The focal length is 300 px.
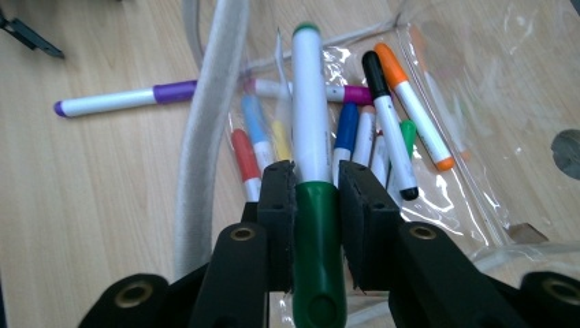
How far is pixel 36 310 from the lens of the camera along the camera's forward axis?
23.5 centimetres

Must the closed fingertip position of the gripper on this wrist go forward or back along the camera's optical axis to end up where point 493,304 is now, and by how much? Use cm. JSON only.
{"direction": "back", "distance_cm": 6.5}

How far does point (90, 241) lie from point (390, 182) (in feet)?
0.85

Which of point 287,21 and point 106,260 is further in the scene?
point 287,21

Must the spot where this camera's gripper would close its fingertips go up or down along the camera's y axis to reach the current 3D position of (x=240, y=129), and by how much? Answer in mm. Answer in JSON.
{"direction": "up", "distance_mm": 37}

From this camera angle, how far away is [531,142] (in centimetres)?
27.9

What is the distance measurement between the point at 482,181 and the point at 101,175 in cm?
34.1

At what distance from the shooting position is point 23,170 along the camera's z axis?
0.851 feet

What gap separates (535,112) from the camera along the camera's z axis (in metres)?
0.29

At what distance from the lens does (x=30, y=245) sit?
24.5 cm

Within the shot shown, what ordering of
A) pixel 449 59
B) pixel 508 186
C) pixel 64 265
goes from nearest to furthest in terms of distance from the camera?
pixel 64 265 < pixel 508 186 < pixel 449 59

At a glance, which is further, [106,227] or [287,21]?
[287,21]

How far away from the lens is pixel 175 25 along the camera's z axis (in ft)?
0.97

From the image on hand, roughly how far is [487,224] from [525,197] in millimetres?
46

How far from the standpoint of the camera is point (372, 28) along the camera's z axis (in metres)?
0.30

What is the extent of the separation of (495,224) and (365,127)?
0.471 feet

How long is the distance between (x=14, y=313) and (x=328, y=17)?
37.8 cm

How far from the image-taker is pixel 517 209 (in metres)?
0.27

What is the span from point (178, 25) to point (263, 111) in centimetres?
13.0

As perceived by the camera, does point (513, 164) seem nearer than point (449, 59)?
Yes

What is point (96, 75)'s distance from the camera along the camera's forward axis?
0.925 feet

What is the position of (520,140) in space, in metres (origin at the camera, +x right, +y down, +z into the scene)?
(0.219, -0.023, 0.280)

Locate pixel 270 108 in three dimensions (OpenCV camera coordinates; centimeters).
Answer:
(-1.8, -5.1, 27.3)

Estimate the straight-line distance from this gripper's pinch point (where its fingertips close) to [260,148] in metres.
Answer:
0.15

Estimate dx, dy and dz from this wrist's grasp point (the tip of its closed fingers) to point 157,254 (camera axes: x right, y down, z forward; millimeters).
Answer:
(-119, 69, 135)

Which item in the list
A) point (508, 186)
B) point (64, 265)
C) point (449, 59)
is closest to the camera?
point (64, 265)

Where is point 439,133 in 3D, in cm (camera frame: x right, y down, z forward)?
(14.1, -2.9, 27.8)
